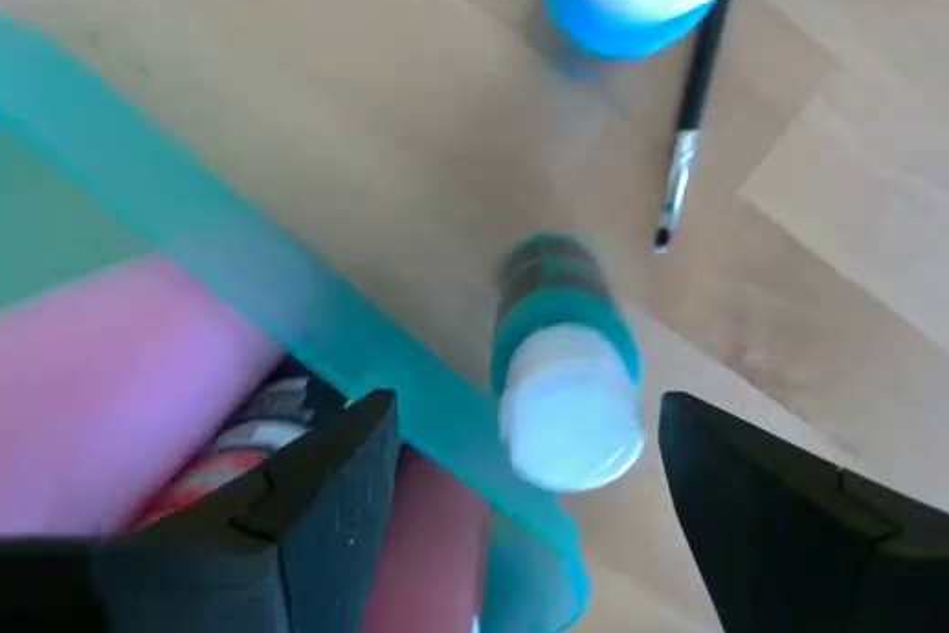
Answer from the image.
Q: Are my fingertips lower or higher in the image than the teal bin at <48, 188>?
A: The fingertips are lower in the image.
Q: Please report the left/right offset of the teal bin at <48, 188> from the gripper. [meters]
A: About 0.158 m to the left.
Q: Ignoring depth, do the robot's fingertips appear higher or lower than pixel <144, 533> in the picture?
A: The robot's fingertips are higher in the picture.
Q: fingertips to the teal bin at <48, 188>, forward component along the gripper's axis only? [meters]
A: The teal bin at <48, 188> is 0.109 m ahead.
